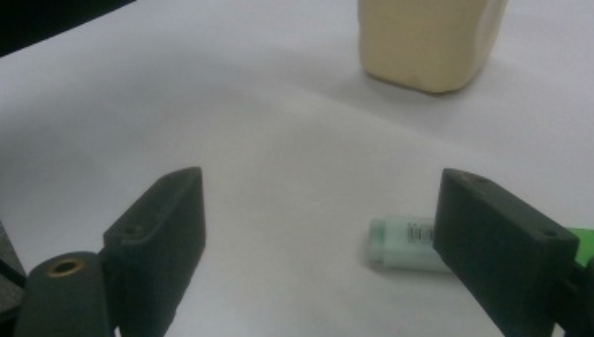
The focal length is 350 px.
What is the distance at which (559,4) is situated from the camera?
322 millimetres

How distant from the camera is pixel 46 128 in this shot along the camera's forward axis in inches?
11.41

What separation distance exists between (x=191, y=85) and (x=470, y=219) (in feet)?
0.90

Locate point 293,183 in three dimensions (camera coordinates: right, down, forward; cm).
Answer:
(-0.2, 0.9, 21.5)

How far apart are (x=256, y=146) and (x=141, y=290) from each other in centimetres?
18.0

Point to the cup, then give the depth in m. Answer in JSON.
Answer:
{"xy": [431, 26], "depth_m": 0.217}

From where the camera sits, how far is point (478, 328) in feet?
0.49

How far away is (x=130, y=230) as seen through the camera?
0.221 ft

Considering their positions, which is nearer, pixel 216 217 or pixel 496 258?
pixel 496 258

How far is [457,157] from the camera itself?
0.21 meters

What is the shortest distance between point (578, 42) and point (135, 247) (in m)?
0.35

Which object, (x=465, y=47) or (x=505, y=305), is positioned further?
(x=465, y=47)

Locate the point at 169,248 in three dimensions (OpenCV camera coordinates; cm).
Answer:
(-2.7, 1.7, 7.3)

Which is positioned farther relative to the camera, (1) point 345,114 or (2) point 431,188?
(1) point 345,114

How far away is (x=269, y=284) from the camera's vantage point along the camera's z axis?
6.80 inches

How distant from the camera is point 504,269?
75mm

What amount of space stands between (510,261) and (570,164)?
0.17 meters

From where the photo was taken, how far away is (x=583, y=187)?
0.19 metres
